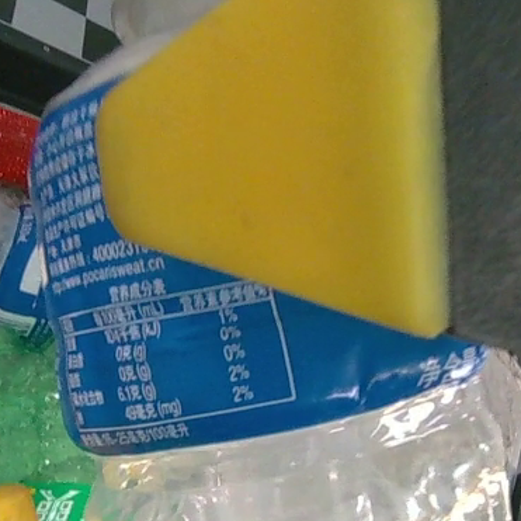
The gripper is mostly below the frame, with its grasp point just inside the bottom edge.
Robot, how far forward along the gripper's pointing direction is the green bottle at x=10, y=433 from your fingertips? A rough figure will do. About 10 centimetres.
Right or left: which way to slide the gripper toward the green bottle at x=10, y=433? Left.
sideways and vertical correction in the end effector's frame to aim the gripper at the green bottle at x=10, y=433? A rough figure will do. 11 centimetres left, 6 centimetres down.
